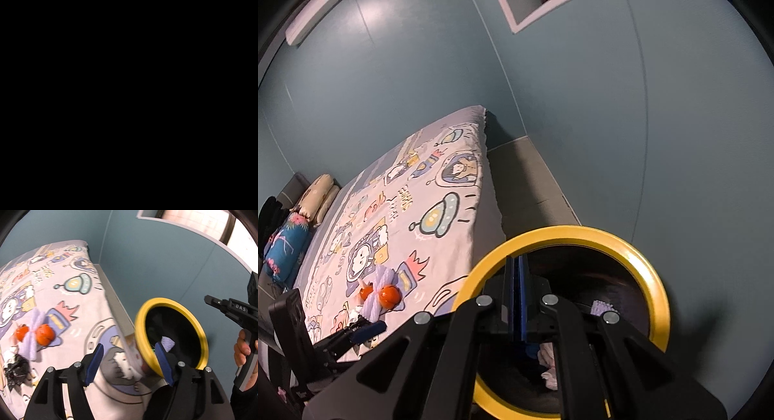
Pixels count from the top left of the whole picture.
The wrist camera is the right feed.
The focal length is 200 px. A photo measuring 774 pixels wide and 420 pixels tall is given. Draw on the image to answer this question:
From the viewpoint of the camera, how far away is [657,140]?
0.207m

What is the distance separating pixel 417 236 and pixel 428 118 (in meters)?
1.364

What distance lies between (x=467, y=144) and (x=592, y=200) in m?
0.569

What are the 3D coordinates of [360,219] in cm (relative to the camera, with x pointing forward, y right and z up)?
(73.5, -74.2, -4.3)

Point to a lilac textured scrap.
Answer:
(601,307)

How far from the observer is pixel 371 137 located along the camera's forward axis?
1388 millimetres

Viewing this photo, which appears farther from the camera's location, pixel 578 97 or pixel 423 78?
pixel 423 78

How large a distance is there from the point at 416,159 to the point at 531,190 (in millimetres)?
678

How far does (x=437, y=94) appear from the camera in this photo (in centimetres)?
131.8

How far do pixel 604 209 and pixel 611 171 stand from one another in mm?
167

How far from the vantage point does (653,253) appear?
313mm

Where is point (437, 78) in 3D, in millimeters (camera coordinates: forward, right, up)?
(1225, -622, 1042)

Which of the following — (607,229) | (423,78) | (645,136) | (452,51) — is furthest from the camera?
(423,78)

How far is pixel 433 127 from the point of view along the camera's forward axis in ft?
4.260

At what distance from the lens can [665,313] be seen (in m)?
0.148

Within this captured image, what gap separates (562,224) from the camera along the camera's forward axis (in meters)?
0.953

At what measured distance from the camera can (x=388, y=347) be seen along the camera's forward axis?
0.044 meters

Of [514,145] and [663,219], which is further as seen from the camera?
[514,145]
